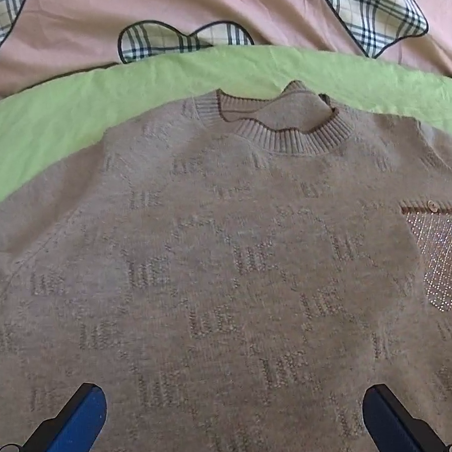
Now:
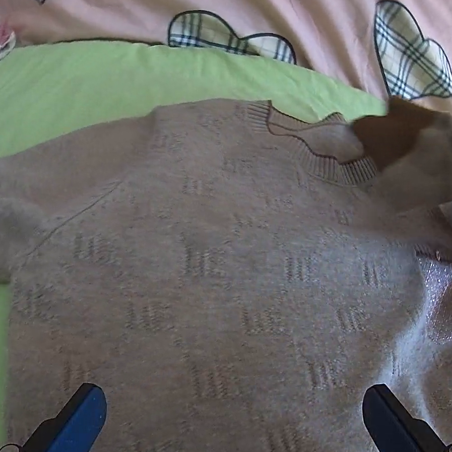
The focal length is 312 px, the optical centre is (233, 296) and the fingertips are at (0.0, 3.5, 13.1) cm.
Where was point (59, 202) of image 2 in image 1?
[25, 245]
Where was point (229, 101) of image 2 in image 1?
[176, 102]
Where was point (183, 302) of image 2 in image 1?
[129, 316]
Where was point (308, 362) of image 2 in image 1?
[262, 358]
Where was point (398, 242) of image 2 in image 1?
[377, 202]
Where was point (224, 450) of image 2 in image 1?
out of view
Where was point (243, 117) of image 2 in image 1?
[192, 114]
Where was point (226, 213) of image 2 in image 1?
[168, 218]
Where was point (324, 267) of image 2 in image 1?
[281, 250]
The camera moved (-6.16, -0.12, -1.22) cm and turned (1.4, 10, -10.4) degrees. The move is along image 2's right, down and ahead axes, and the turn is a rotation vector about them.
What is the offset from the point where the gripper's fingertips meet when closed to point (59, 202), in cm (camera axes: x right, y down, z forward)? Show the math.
In image 1: (25, 245)
Lens distortion: too large to triangulate
Depth ≈ 18.4 cm
Right of the camera ≈ -12.0 cm
Down from the camera ≈ -6.5 cm
Offset = (right, down, depth) - fingertips = (-12.0, -6.5, 18.4) - (0.0, 3.5, 13.1) = (-12.0, -10.0, 5.3) cm
Is that point where the fingertips would close? no
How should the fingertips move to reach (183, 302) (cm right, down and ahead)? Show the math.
In image 1: (129, 316)
Lens distortion: small
Without the rotation = (129, 316) rotated by (-1.4, -10, 10.4) degrees = (61, 300)
Shift in x = 61 - 183 = -122 px
Pixels from centre = 61 - 233 = -172 px
Depth = (focal length * move right - pixels from centre * move ahead) / shift = (312 * (-6.16) - (-172) * (-1.22)) / (-122) = (-1921.92 - 209.84) / (-122) = -2131.76 / (-122) = 17.5 cm
Right of the camera = (x - centre x) * depth / focal length = (183 - 233) * 17.5 / 312 = -2.8 cm
Down from the camera = (y - centre y) * depth / focal length = (302 - 296) * 17.5 / 312 = 0.3 cm
Offset = (right, down, depth) - fingertips = (-2.8, 0.3, 17.5) - (0.0, 3.5, 13.1) = (-2.8, -3.2, 4.4) cm
Is that point where the fingertips would close? no
